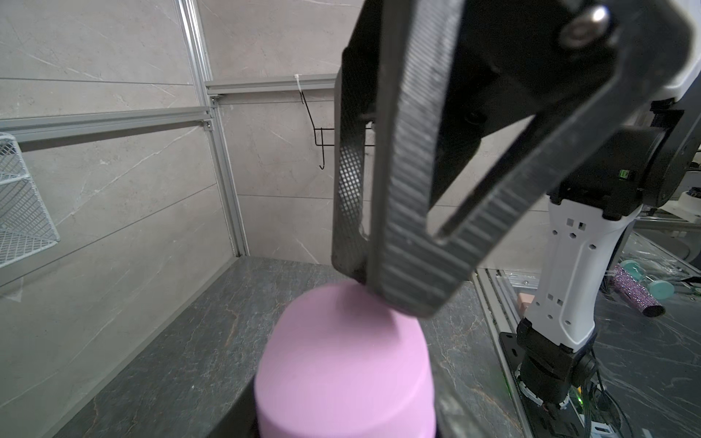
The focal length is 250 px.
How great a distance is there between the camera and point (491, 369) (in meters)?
0.45

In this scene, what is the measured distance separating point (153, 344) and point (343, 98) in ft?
2.19

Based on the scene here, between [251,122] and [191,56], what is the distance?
0.652ft

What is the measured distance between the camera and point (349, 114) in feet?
0.30

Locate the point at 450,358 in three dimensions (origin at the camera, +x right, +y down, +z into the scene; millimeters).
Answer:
(192, 272, 468)

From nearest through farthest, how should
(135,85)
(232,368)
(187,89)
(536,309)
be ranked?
(536,309)
(232,368)
(135,85)
(187,89)

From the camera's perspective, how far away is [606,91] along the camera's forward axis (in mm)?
50

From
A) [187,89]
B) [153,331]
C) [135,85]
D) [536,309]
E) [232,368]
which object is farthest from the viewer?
[187,89]

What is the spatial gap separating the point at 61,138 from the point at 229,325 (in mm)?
437

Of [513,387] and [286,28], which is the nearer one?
[513,387]

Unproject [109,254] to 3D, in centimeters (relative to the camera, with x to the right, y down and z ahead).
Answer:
(-46.9, 8.8, 47.5)

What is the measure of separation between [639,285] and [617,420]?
0.34 meters

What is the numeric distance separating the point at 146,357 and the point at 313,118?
2.005ft

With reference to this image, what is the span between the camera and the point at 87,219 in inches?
17.37

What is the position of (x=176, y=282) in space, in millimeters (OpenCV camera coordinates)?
(-442, 180, 619)

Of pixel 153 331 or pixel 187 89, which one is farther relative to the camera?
pixel 187 89

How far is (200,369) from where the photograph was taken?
466mm

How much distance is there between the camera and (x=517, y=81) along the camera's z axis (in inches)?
2.41

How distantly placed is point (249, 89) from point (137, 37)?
0.734ft

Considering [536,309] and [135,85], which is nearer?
[536,309]

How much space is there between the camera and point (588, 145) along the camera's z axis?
5.2 cm

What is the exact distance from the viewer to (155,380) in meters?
0.45

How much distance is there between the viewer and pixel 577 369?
334 millimetres
